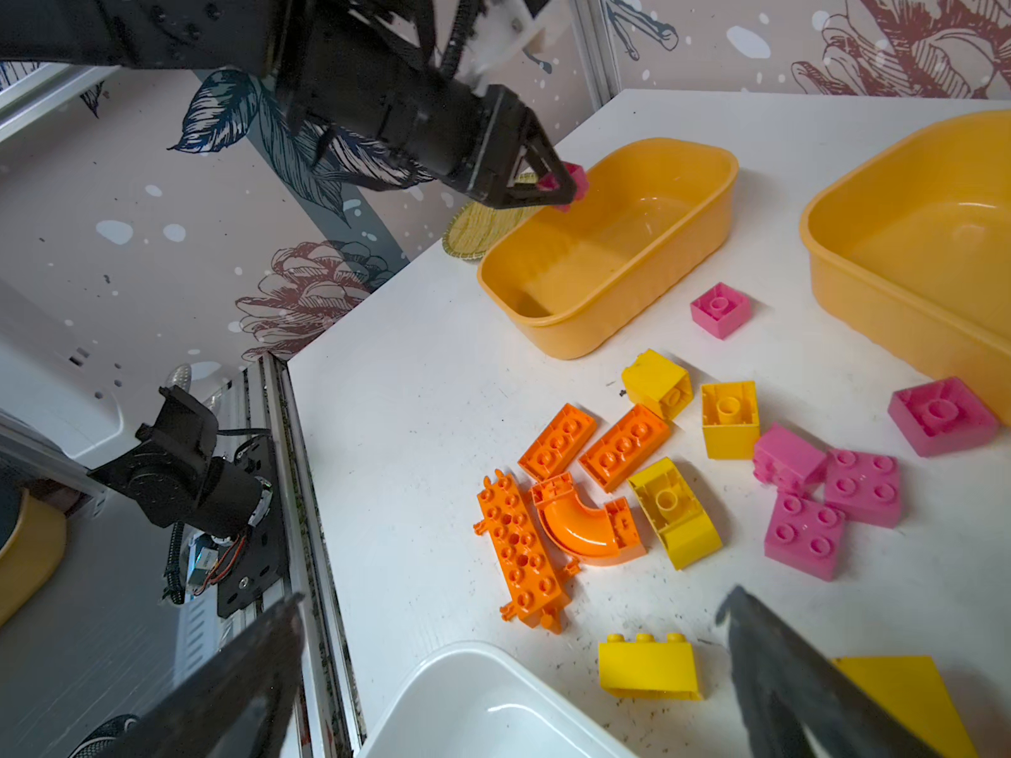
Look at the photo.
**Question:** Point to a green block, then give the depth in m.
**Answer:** I can't tell, because I don't see any green block.

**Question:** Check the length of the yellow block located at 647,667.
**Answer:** 0.048 metres

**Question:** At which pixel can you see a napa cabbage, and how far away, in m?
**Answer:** I can't spot any napa cabbage.

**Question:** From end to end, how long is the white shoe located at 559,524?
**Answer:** This image doesn't seem to have a white shoe in it.

